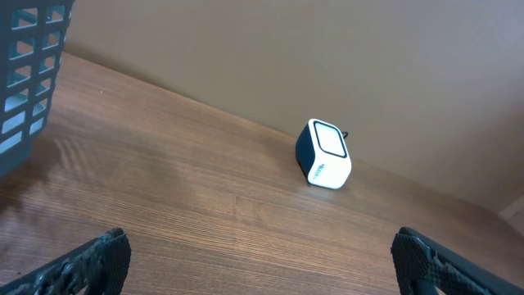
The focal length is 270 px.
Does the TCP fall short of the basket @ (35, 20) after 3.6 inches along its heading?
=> Yep
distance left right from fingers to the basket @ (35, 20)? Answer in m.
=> 0.180 meters to the left
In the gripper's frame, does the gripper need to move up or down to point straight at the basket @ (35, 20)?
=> Up
